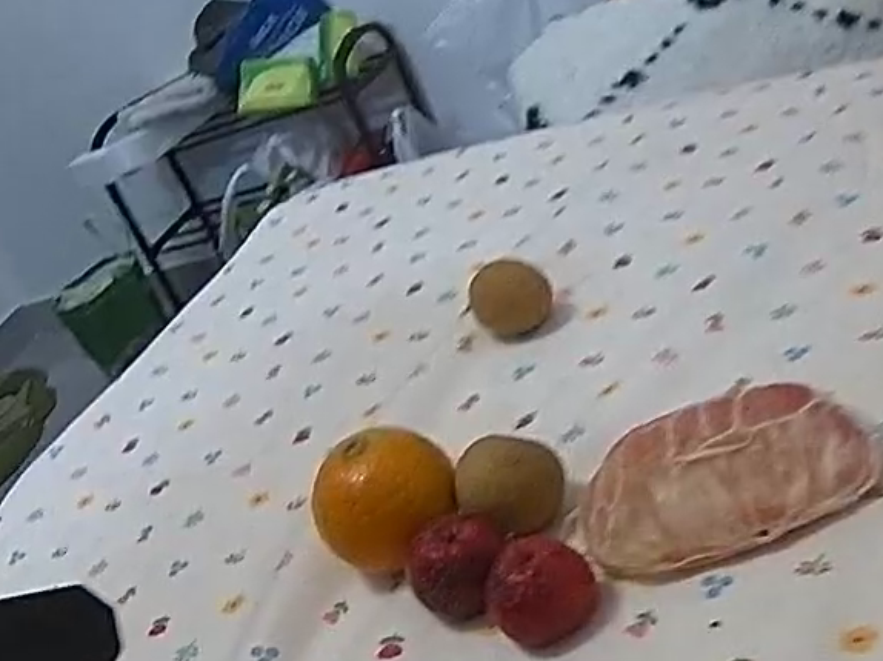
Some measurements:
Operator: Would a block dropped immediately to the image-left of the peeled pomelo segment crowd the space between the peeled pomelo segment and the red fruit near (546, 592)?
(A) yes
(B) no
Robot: (A)
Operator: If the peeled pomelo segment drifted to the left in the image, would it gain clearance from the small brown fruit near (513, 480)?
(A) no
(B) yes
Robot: (A)
